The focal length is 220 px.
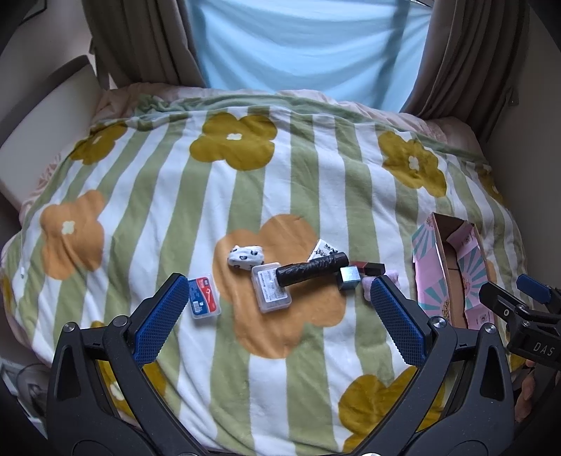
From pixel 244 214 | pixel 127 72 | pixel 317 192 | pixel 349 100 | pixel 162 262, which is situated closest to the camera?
pixel 162 262

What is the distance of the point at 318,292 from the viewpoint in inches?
15.86

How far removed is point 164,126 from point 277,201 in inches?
20.34

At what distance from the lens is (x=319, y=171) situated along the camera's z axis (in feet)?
1.77

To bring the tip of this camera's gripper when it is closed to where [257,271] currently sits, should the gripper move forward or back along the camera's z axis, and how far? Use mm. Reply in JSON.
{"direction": "forward", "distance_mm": 263}

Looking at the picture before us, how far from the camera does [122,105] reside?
0.67m

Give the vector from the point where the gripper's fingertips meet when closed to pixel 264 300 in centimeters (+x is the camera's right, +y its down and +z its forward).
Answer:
(-2.9, 11.6, 23.2)

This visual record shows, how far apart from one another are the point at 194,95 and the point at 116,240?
64.0 centimetres

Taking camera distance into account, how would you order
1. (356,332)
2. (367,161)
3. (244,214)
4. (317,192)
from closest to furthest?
(356,332) < (244,214) < (317,192) < (367,161)

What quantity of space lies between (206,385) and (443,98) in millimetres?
1283

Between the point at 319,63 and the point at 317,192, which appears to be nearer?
the point at 317,192

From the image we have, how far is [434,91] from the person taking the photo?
25.79 inches

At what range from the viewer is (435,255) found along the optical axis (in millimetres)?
364

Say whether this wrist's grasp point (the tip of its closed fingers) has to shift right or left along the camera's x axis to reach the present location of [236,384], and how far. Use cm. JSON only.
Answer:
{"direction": "left", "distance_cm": 7.5}

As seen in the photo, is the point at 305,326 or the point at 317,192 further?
the point at 317,192

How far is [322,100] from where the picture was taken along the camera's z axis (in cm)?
69.3

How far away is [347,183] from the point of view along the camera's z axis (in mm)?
528

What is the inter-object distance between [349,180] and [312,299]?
306mm

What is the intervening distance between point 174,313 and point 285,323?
1.042 feet

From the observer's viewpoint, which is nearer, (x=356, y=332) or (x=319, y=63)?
(x=356, y=332)

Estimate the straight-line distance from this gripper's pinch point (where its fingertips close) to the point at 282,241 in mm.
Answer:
331

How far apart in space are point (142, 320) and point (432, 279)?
48.0 cm

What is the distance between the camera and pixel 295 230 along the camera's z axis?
475 millimetres

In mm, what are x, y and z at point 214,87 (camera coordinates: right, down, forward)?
(-339, -655, 929)

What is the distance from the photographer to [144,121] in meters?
0.63

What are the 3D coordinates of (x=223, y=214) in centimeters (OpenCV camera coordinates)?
(-12.8, -0.3, 47.2)

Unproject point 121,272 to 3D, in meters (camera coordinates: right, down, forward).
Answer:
(-0.342, 0.123, 0.362)
